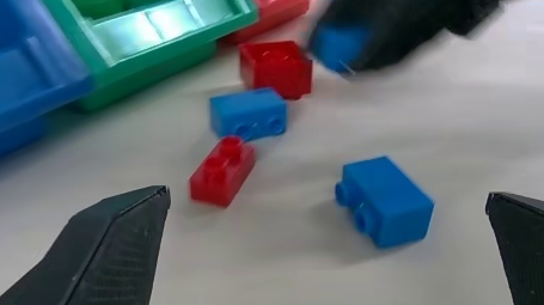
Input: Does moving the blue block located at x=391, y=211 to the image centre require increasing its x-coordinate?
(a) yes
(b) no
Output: b
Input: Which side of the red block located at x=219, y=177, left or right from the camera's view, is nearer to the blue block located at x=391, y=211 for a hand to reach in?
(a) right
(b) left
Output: a
